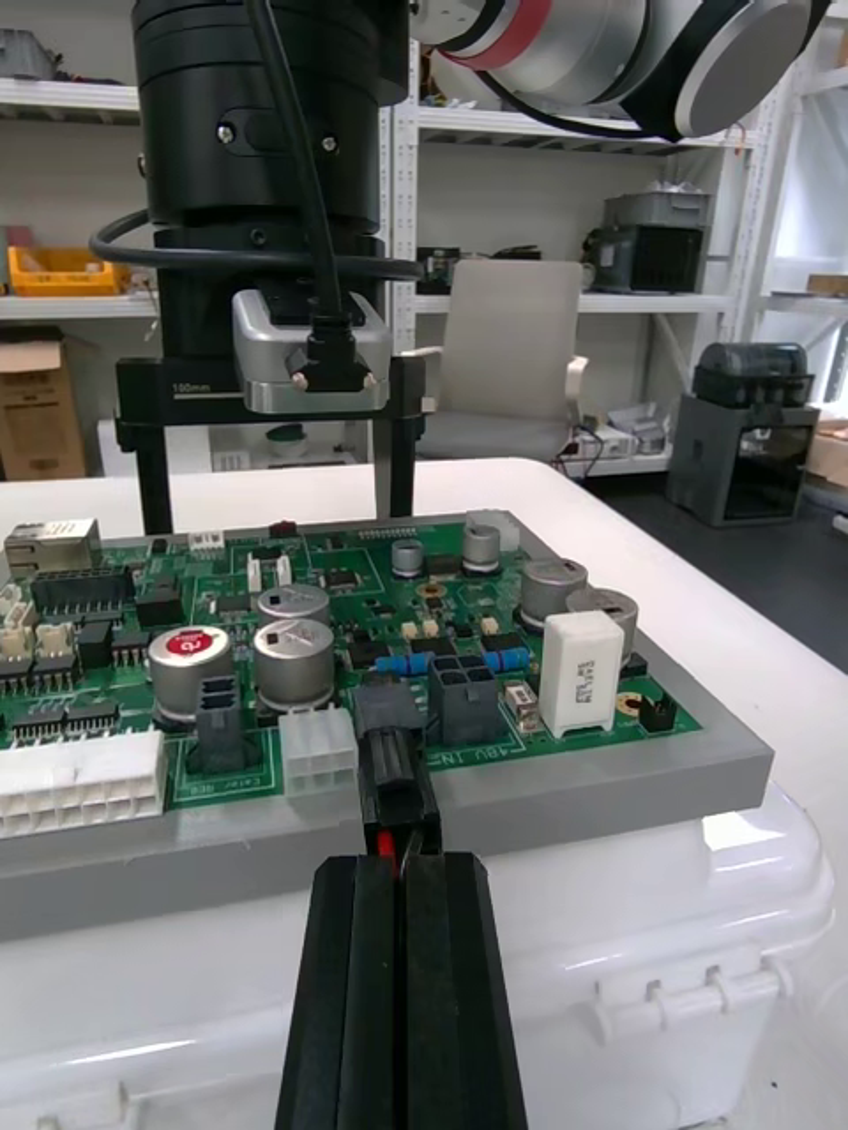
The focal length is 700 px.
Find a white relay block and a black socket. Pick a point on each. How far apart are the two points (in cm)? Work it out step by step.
White relay block: at (582, 670), depth ≈ 14.1 cm
Black socket: at (386, 701), depth ≈ 13.9 cm
Difference in the image plane ≈ 4.0 cm
Depth difference = 14.1 − 13.9 = 0.2 cm
Straight-line distance = √(difference in the image plane² + depth difference²) = √(4.0² + 0.2²) = 4.0 cm
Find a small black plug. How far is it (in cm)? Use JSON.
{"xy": [393, 786], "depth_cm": 11.8}
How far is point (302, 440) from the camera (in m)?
2.94
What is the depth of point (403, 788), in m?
0.12
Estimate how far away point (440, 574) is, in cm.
22.4
